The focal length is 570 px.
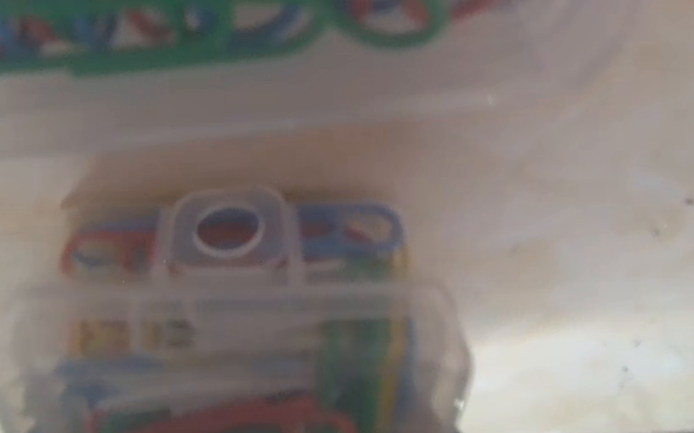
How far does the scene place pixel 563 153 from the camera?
3.40 inches

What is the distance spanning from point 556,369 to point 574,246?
0.119ft

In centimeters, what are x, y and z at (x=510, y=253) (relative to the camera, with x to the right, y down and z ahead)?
(2.5, 0.5, 10.1)

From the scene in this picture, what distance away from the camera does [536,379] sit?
0.13 meters

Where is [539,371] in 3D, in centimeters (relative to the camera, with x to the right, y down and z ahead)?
(3.6, 2.7, 12.9)

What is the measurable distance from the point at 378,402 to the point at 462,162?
0.104ft

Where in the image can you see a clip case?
(225,374)

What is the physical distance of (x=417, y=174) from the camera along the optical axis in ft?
0.27

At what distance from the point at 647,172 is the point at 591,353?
0.150 feet

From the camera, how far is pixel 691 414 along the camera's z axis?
0.508ft

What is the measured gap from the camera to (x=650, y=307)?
120 millimetres

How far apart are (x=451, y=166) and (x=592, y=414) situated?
0.284 ft

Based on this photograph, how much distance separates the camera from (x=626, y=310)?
119 millimetres

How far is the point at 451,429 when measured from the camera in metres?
0.08

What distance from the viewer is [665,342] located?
0.13 m
